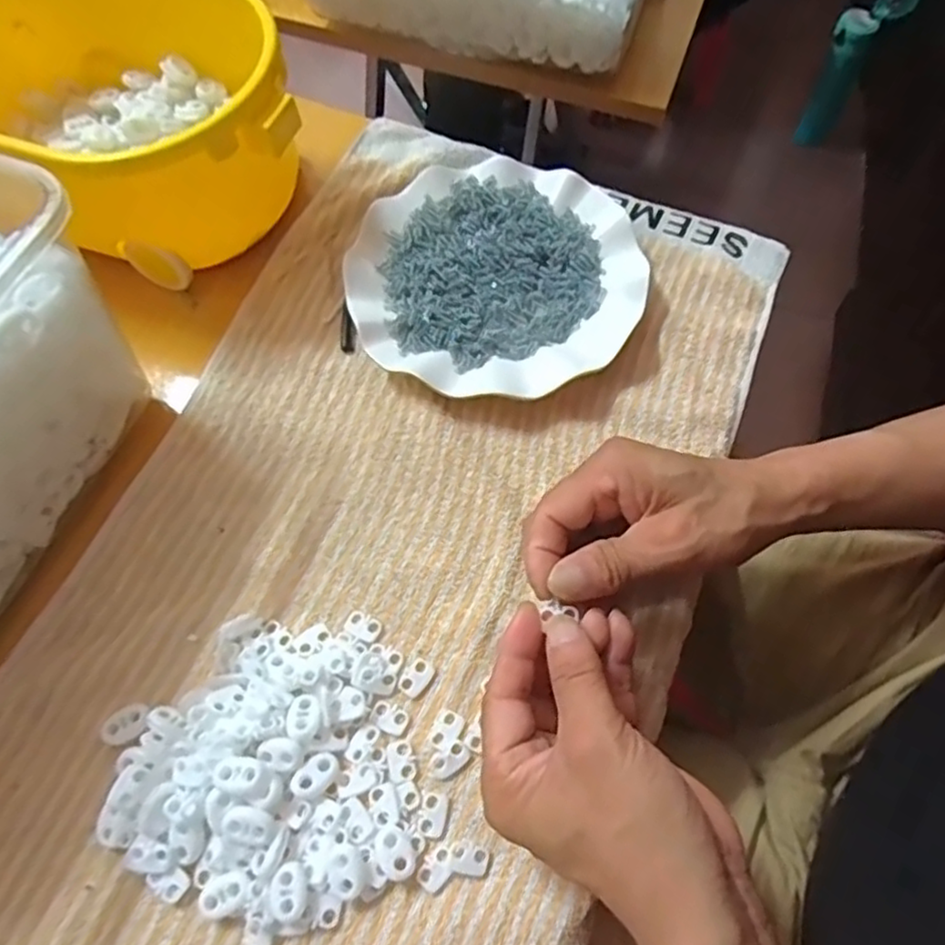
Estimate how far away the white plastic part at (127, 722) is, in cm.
32.0
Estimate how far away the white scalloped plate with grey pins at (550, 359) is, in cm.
43.2
